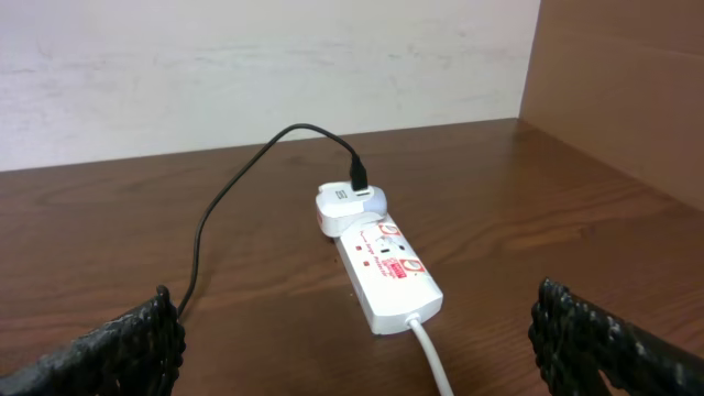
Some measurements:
Q1. From the camera, how far is the spot at pixel (243, 20)? Use a full sentence.
A1. The z-distance from the camera to the spot at pixel (243, 20) is 50.3 cm.

Q2. Measured from the camera, is the spot at pixel (314, 322) farther than the spot at pixel (34, 256)? (Y/N)
A2. N.

Q3. what is distance of the spot at pixel (167, 171) to the camera
Use a full sentence.
A3. In this image, the depth of the spot at pixel (167, 171) is roughly 51.8 cm.

Q4. Which one is closer to the lens, the spot at pixel (281, 220) or the spot at pixel (525, 310), in this image? Use a full sentence.
A4. In the comparison between the spot at pixel (281, 220) and the spot at pixel (525, 310), the closer to the camera is the spot at pixel (525, 310).

Q5. What is the direct line distance between the spot at pixel (525, 310) and the spot at pixel (281, 220)? Use a full sentence.
A5. The real-world distance between the spot at pixel (525, 310) and the spot at pixel (281, 220) is approximately 26.5 cm.

Q6. Please compute the straight-line distance between the spot at pixel (34, 256) and the spot at pixel (243, 20). Use a full sentence.
A6. In the real scene, the spot at pixel (34, 256) and the spot at pixel (243, 20) are separated by 38.3 cm, point to point.

